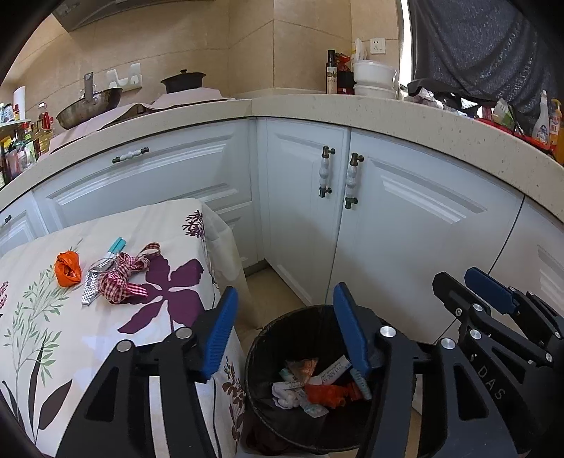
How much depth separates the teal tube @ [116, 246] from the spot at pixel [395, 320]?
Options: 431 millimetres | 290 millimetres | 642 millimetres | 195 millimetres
195 millimetres
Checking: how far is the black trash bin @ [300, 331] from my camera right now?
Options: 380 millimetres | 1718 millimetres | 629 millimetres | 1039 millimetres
380 millimetres
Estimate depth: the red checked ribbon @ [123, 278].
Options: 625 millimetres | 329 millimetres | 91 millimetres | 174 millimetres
174 millimetres
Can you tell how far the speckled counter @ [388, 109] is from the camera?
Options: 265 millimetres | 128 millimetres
265 millimetres
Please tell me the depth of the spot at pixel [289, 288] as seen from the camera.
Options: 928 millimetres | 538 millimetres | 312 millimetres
928 millimetres
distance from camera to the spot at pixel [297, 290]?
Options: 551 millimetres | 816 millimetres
816 millimetres
